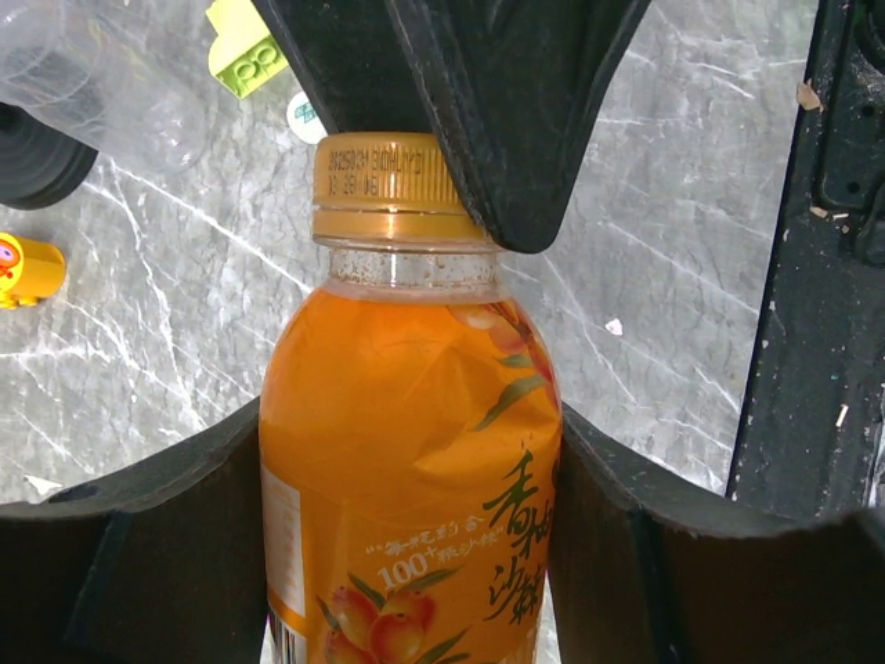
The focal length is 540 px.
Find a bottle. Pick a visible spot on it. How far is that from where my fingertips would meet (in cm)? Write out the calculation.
Where the fingertips would meet: pixel (419, 400), depth: about 14.9 cm
Bottle: pixel (410, 422), depth: about 8.7 cm
Forward = object depth - fingertip depth = 8.7 - 14.9 = -6.2 cm
Right of the fingertips: about 0.1 cm
Down from the fingertips: about -0.4 cm
Distance = sqrt(forward^2 + right^2 + down^2) = sqrt((-6.2)^2 + 0.1^2 + (-0.4)^2) = 6.2 cm
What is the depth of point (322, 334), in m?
0.094
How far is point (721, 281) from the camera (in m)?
0.291
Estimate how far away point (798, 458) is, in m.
0.278
